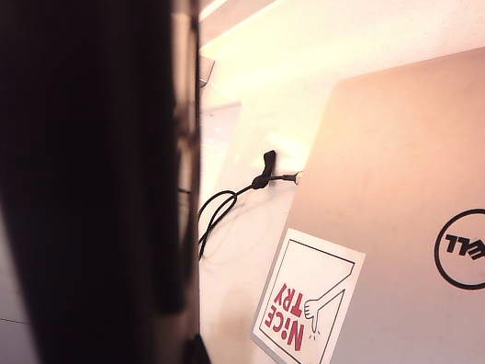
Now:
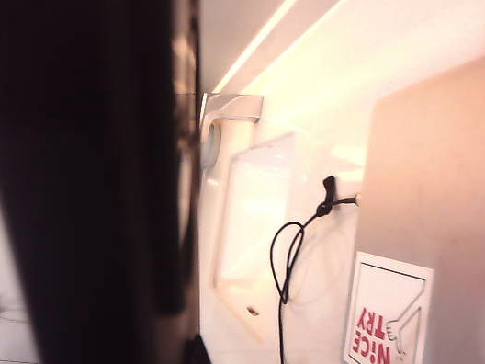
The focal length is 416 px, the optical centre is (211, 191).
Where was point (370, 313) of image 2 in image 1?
[290, 290]
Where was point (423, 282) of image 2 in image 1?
[352, 266]
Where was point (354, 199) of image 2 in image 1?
[293, 177]
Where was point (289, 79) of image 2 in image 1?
[246, 47]
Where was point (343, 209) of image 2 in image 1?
[279, 185]
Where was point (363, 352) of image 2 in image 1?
[275, 327]
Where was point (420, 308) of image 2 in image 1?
[344, 290]
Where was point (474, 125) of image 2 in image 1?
[436, 118]
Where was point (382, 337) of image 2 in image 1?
[298, 315]
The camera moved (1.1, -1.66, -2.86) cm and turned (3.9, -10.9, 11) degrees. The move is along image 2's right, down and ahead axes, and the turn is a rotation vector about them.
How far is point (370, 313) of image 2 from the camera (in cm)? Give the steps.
In image 1: (290, 290)
Lens distortion: small
Corrected for the turn = (290, 290) rotated by (-3.9, 10.9, -11) degrees = (400, 301)
Parallax in x = 400 − 370 = 30 px
Pixels from centre = 400 − 211 = 189 px
Depth = (focal length × move right − pixels from centre × move ahead) / parallax = (416 × 1.1 − 189 × (-2.86)) / 30 = (457.6 − (-540.54)) / 30 = 998.14 / 30 = 33.3 cm
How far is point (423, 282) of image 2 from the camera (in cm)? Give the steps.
In image 1: (352, 266)
Lens distortion: small
Corrected for the turn = (352, 266) rotated by (-3.9, 10.9, -11) degrees = (466, 264)
Parallax in x = 466 − 423 = 43 px
Pixels from centre = 466 − 211 = 255 px
Depth = (focal length × move right − pixels from centre × move ahead) / parallax = (416 × 1.1 − 255 × (-2.86)) / 43 = (457.6 − (-729.3)) / 43 = 1186.9 / 43 = 27.6 cm
